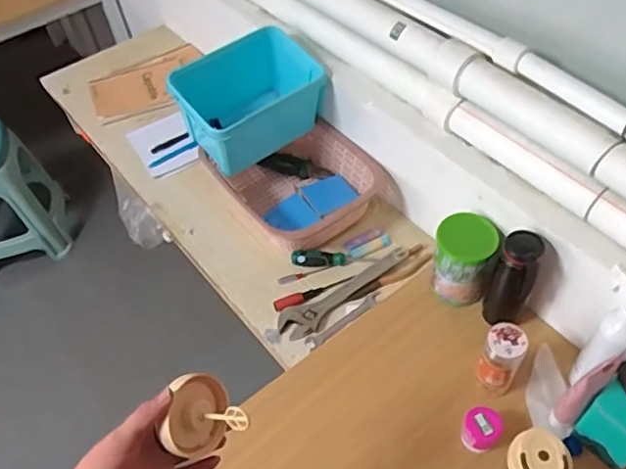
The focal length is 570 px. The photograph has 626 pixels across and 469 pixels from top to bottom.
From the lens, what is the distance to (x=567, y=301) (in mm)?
885

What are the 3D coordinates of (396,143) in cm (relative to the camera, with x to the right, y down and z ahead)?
(16.2, -17.6, 110.1)

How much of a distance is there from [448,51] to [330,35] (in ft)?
1.12

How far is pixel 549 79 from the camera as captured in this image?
2.727 feet

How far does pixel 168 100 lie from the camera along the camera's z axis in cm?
149.6

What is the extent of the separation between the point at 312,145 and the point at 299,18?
0.27 metres

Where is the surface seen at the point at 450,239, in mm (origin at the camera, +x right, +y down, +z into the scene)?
(234, 9, 958)

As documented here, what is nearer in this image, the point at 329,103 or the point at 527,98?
the point at 527,98

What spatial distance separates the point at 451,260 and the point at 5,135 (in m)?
1.62

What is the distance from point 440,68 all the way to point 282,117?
341 millimetres

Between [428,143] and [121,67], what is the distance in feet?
3.17

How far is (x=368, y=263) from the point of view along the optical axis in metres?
1.14

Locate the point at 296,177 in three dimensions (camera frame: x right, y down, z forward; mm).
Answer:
(-37, -128, 1300)

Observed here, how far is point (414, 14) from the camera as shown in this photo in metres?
0.99

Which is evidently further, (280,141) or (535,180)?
(280,141)

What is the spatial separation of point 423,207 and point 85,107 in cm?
98.3

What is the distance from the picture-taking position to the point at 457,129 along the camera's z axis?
99.0 centimetres

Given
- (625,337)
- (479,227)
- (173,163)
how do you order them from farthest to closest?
1. (173,163)
2. (479,227)
3. (625,337)

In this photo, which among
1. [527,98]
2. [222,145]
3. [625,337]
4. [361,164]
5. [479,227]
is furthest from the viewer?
[361,164]

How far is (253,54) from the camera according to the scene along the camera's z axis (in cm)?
120.0

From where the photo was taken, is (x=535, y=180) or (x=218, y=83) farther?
(x=218, y=83)

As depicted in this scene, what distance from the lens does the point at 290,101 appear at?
44.69 inches

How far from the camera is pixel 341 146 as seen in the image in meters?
1.24
